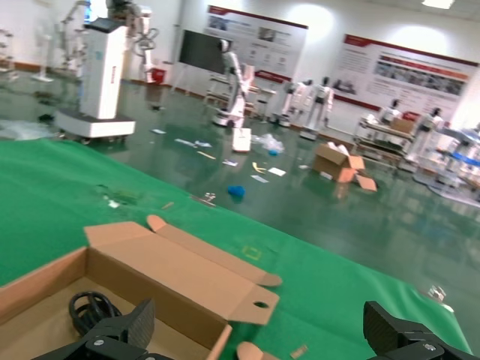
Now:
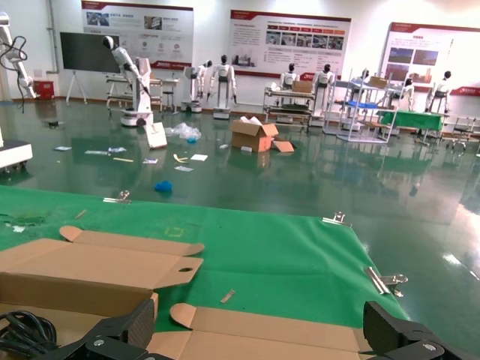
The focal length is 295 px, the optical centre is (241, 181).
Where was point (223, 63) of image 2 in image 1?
[324, 84]
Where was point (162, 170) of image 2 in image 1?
[238, 174]
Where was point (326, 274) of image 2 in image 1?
out of view
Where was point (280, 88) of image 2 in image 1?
[376, 122]
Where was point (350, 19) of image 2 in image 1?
[477, 64]
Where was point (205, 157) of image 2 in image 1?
[283, 172]
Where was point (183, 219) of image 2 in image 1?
[262, 241]
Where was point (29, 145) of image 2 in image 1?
[133, 122]
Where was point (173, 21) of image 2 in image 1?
[286, 36]
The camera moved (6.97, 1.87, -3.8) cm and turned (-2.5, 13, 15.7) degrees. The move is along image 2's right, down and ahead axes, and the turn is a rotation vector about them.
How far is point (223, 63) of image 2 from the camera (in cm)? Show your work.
In image 1: (324, 84)
Lens distortion: small
With the camera's turn undone = (324, 84) rotated by (2.5, -13, -15.7) degrees = (226, 63)
Parallax in x = 226 - 223 = 3 px, too small to triangulate
Depth ≈ 623.8 cm
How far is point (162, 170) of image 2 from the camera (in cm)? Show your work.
In image 1: (238, 174)
Lens distortion: small
With the camera's turn undone = (238, 174) rotated by (2.5, -13, -15.7) degrees = (167, 171)
Parallax in x = 167 - 162 = 5 px, too small to triangulate
Depth ≈ 333.3 cm
